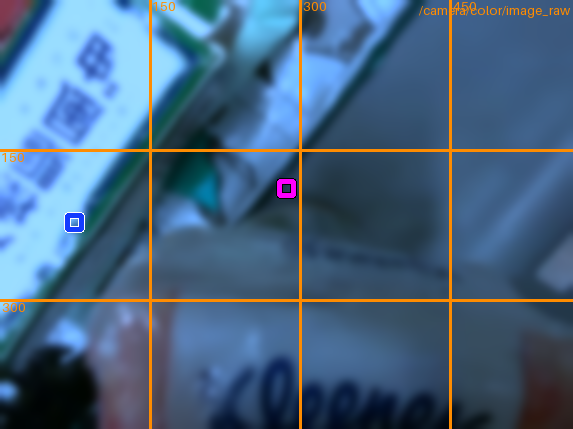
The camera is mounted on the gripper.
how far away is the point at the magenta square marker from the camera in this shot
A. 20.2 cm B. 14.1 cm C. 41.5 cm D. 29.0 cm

B.

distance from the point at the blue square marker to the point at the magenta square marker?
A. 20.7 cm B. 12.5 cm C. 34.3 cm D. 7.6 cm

D.

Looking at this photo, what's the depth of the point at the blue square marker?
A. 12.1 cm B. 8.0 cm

B.

